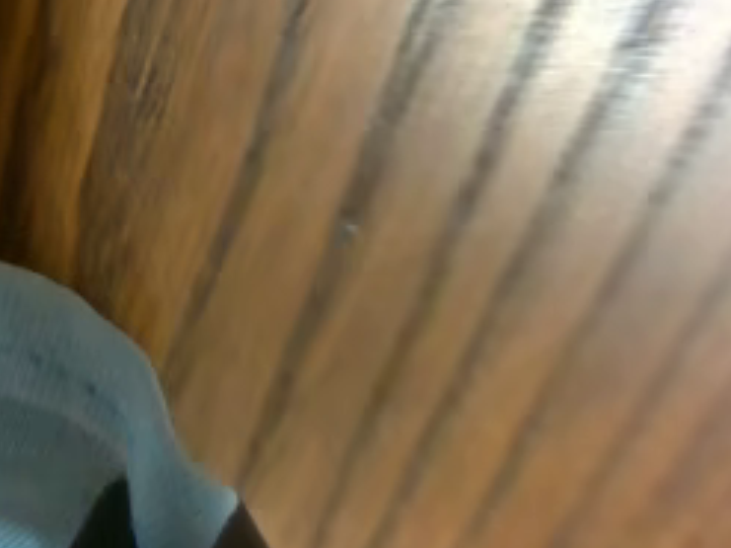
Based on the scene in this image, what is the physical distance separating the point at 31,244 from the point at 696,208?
67 millimetres

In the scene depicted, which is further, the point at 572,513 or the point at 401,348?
the point at 572,513

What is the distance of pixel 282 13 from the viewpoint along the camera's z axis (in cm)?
8.2

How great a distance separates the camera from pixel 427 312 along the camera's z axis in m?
0.106

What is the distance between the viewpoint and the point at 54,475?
0.100m

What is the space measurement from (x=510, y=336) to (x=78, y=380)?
0.047m

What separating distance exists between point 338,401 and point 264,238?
24 millimetres

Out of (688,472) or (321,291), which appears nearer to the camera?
(321,291)

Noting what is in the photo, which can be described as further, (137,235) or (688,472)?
(688,472)

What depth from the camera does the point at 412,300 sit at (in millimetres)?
104

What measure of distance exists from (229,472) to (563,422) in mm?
39

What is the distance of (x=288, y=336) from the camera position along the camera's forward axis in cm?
10.4

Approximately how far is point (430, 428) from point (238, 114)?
48mm

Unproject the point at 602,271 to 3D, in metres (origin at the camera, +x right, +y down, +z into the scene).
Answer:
(0.024, -0.001, 0.107)

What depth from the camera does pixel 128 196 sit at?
8.9 centimetres

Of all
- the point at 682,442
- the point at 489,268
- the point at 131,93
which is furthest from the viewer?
the point at 682,442

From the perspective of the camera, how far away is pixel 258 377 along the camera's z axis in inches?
4.18

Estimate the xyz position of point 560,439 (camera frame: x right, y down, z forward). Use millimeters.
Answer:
(22, 19, 122)

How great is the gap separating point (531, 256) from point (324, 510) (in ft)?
0.137

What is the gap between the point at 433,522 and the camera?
5.00 inches

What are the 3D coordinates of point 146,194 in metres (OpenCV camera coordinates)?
(-0.021, -0.008, 0.089)

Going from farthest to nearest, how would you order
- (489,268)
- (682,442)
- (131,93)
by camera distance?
(682,442) > (489,268) > (131,93)

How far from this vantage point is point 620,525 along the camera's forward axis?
0.135 metres
